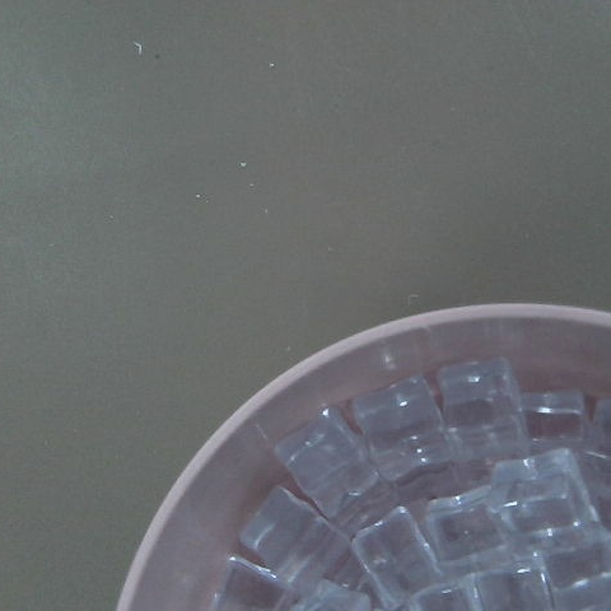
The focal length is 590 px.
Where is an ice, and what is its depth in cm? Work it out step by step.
Position in the image: (323, 455)
Endpoints: (304, 427), (373, 521)
Span in pixels = sqrt((373 - 304)^2 + (521 - 427)^2) = 117 px
Real span ≈ 3.7 cm
Depth = focal length * real span / span in pixels = 590 * 3.7 / 117 = 18.7 cm
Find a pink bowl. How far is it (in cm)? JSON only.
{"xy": [559, 346], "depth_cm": 15.6}
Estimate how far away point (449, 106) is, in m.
0.253
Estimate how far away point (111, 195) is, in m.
0.274
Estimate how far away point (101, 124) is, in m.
0.281
